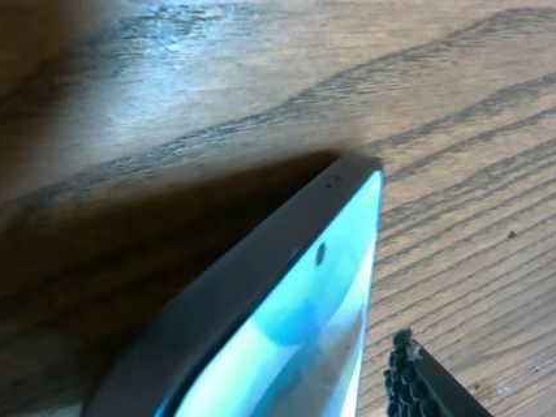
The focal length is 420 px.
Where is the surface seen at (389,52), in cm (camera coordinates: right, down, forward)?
(2.3, -3.2, 8.8)

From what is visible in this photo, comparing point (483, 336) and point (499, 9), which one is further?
point (483, 336)

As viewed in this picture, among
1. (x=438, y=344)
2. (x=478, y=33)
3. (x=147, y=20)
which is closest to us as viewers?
(x=147, y=20)

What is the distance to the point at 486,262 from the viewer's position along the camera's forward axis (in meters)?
0.14

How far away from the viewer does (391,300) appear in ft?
0.39

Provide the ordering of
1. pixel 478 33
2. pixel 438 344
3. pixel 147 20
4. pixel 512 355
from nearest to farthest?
pixel 147 20, pixel 478 33, pixel 438 344, pixel 512 355

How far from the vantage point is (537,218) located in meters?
0.14

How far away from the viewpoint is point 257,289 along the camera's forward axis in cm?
6.4

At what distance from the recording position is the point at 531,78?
111 mm

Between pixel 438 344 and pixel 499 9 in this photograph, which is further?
pixel 438 344

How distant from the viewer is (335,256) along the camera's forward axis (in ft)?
0.25

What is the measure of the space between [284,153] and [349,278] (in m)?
0.03

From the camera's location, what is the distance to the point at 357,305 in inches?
3.30

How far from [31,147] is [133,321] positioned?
1.49 inches

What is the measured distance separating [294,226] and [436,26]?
0.180 feet

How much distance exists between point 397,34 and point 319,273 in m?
0.05

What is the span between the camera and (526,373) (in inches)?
7.32

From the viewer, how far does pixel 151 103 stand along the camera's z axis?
0.230 ft

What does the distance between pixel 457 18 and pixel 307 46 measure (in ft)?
0.13

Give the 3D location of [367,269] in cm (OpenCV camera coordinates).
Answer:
(1.8, 1.2, 8.5)

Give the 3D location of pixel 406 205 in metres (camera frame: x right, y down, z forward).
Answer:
(0.033, -0.001, 0.107)

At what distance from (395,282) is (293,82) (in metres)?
0.07
